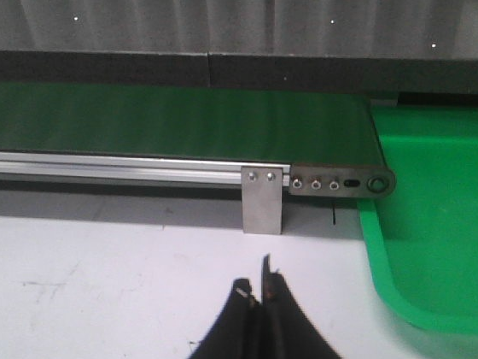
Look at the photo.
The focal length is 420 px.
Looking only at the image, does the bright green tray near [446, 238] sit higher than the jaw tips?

yes

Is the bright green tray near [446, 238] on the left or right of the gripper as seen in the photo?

right

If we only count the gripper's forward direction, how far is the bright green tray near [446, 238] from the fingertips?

226 mm

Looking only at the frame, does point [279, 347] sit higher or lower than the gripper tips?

lower

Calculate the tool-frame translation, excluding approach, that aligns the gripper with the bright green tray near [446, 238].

right by 161 mm; down by 90 mm

